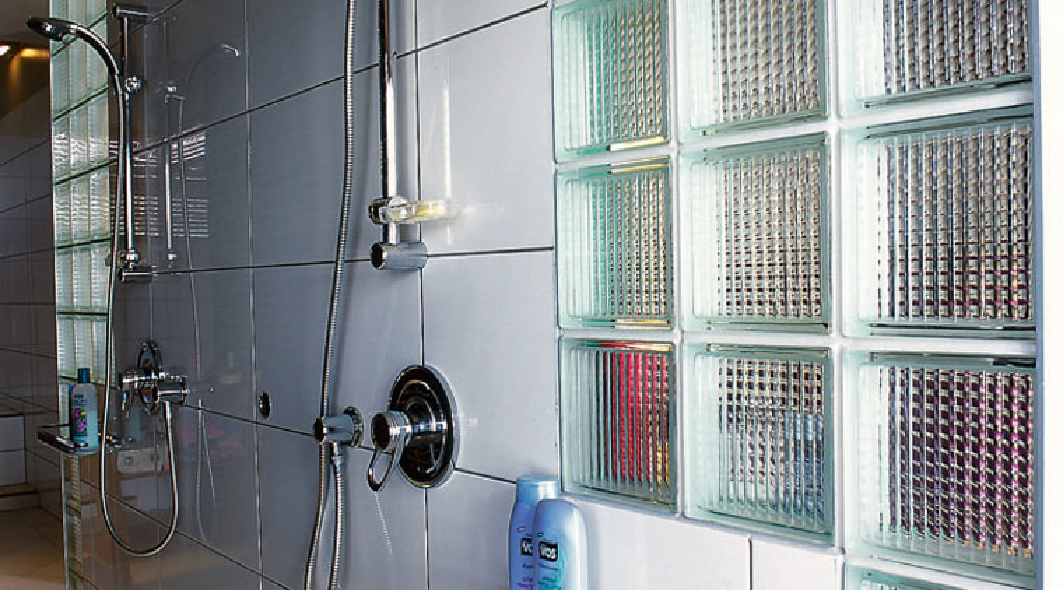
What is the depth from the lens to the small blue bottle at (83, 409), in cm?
221.7
